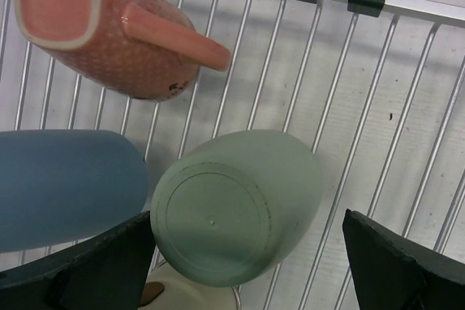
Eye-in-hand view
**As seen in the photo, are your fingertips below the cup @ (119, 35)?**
yes

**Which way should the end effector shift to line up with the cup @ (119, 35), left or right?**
left

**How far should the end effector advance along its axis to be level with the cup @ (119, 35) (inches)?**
2.8in

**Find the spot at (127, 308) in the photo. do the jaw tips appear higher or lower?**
higher

